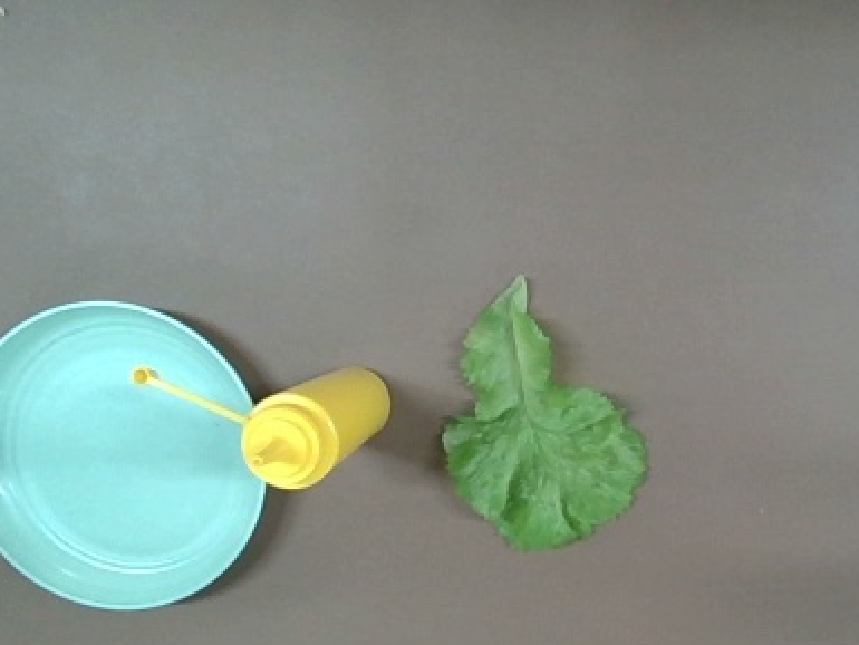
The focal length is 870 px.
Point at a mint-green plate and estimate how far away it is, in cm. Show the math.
Position in the image: (76, 476)
Endpoints: (84, 301), (130, 610)
Size in the image = √((130 − 84)² + (610 − 301)²) = 312 px
True size ≈ 19.9 cm
Distance from the camera = focal length × true size ÷ size in the image = 870 × 19.9 ÷ 312 = 55.5 cm
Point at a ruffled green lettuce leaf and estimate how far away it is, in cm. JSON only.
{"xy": [545, 443], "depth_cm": 55.1}
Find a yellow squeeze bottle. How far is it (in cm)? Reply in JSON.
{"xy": [315, 427], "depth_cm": 41.3}
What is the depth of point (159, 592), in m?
0.56
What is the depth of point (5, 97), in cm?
53.7
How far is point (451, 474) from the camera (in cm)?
55.1
